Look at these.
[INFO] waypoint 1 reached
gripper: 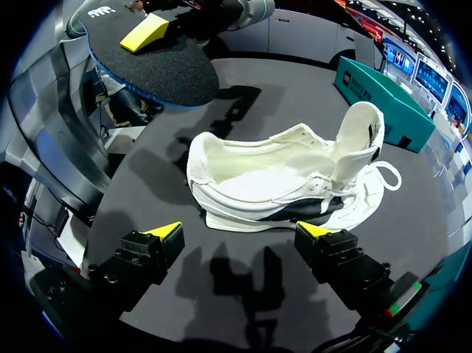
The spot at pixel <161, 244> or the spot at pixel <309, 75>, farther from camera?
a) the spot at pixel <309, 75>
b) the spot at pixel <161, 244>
a)
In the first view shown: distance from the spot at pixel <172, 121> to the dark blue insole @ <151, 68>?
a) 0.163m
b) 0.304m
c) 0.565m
b)
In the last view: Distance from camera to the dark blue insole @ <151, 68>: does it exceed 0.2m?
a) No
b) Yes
a)
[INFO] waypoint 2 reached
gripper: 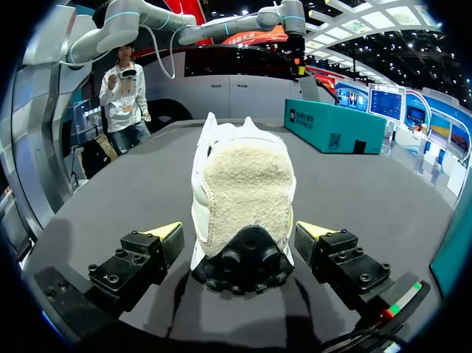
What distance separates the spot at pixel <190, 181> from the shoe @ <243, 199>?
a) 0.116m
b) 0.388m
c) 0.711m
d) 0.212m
d)
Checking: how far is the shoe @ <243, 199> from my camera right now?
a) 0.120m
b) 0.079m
b)
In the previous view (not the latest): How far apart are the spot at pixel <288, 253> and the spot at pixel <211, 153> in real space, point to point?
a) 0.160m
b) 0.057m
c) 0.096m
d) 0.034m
a)
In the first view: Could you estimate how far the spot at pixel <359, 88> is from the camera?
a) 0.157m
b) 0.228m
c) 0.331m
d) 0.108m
c)
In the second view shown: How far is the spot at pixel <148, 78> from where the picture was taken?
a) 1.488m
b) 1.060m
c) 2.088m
c)
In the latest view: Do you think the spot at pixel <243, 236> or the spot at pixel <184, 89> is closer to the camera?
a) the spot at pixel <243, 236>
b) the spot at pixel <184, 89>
a)
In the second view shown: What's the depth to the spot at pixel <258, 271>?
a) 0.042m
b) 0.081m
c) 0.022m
b)
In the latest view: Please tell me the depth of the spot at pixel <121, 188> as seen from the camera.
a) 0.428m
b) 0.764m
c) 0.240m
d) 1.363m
c)
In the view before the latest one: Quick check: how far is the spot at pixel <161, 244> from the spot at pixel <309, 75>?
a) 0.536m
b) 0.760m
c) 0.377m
b)
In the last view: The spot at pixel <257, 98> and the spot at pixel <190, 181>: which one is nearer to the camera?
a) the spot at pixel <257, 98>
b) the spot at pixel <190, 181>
b)
